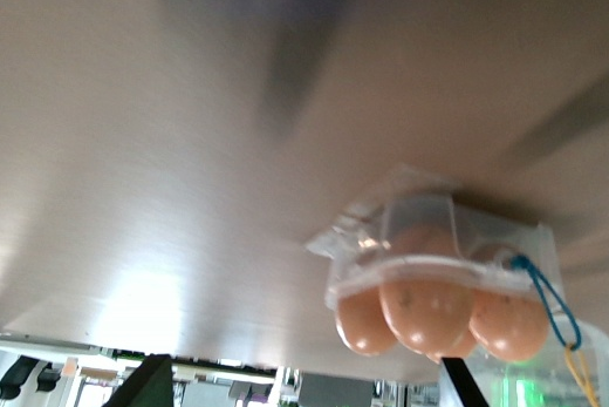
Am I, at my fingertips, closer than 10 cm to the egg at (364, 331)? Yes.
